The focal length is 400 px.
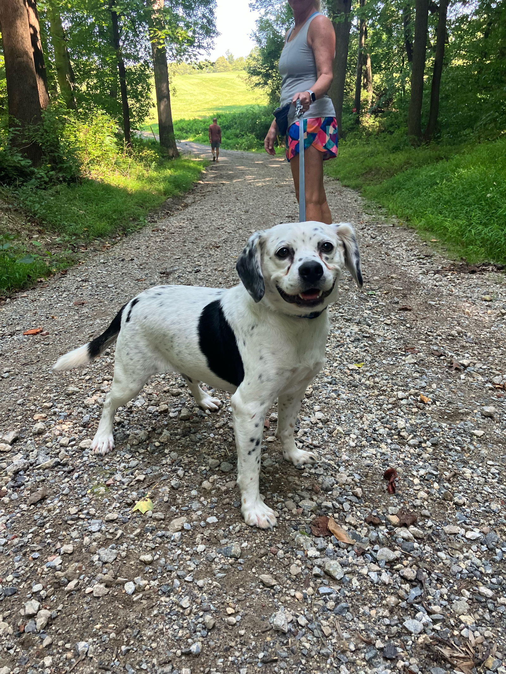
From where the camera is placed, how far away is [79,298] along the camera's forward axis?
566 centimetres

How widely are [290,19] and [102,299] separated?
31.0 meters

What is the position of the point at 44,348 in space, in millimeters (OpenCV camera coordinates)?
(-2306, 123, 4410)

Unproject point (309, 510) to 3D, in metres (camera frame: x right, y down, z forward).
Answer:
(0.35, 1.06, 2.43)

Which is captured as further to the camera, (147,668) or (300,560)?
(300,560)

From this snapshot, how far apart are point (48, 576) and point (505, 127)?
1267cm

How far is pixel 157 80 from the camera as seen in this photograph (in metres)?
16.2

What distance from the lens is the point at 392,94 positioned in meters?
20.5

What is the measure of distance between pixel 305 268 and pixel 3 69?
1373 cm

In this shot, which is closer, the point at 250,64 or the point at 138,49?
the point at 138,49

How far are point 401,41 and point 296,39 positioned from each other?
1974 cm

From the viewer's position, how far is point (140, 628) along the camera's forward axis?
1781 millimetres

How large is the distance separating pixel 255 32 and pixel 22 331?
1426 inches

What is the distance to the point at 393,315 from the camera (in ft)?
15.4

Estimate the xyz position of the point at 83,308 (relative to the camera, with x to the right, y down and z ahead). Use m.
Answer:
(-2.26, -0.38, 5.32)

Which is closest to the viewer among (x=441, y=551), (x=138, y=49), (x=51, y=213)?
(x=441, y=551)

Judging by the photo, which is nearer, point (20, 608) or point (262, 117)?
point (20, 608)

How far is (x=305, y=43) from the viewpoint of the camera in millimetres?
3854

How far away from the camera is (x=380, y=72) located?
24.9 meters

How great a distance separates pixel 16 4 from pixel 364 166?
33.1 feet

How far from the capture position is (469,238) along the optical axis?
20.4ft

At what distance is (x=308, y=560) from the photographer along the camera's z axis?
6.93ft

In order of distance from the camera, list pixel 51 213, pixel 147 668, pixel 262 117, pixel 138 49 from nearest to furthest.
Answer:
pixel 147 668
pixel 51 213
pixel 138 49
pixel 262 117
